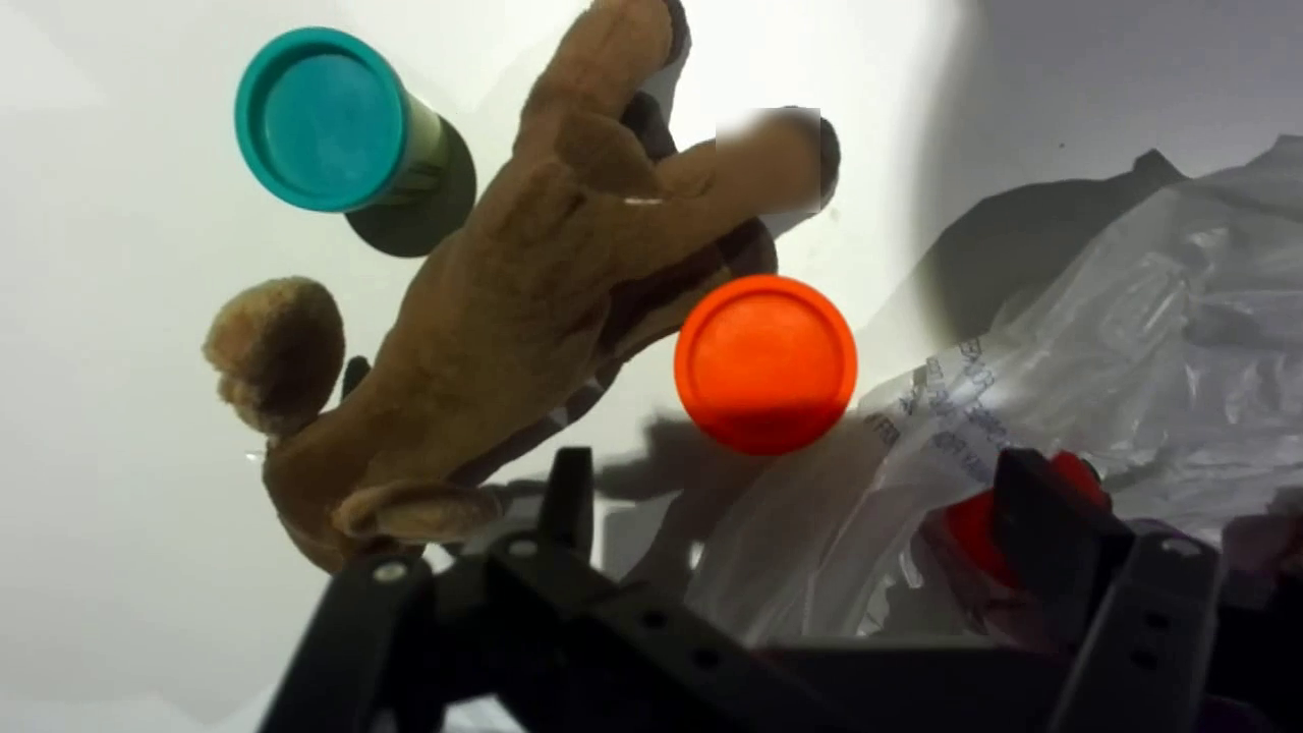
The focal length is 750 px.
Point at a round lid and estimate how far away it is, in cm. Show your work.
Location: (767, 363)
Edges: (674, 364), (857, 364)
Span in pixels = 857 - 674 = 183 px
Actual span ~ 5.1 cm
Distance from the camera = focal length * actual span / span in pixels = 750 * 5.1 / 183 = 20.9 cm
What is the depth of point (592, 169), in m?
0.183
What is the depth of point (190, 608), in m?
0.304
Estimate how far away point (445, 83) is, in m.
0.265
